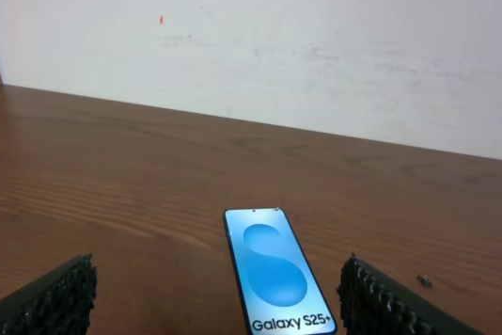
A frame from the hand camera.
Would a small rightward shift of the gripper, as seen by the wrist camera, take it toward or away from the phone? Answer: toward
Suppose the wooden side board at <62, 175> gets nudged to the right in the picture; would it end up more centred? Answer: yes
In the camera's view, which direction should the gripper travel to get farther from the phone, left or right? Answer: left
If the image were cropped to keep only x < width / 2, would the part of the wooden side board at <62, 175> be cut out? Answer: no
